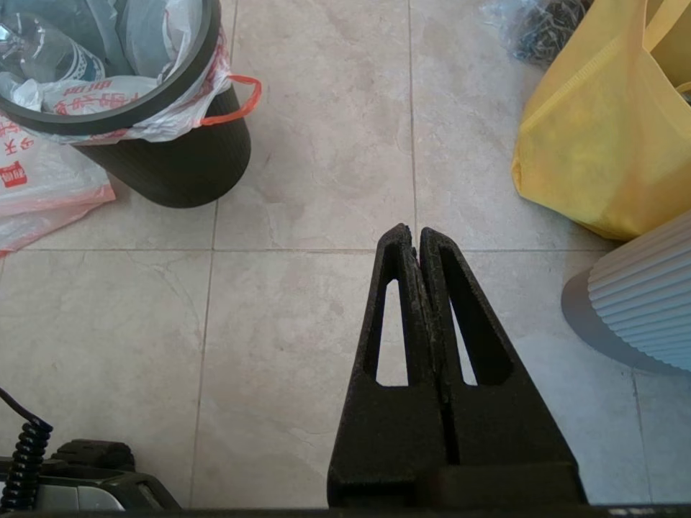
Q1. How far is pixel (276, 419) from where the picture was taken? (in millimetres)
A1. 635 millimetres

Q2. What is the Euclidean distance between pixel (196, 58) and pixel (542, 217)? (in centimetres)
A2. 52 centimetres

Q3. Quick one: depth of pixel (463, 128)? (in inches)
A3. 29 inches

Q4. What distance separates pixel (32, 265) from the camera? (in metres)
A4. 0.71 metres

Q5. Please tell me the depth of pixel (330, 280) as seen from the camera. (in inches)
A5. 27 inches

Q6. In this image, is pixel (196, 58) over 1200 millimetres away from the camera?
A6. No

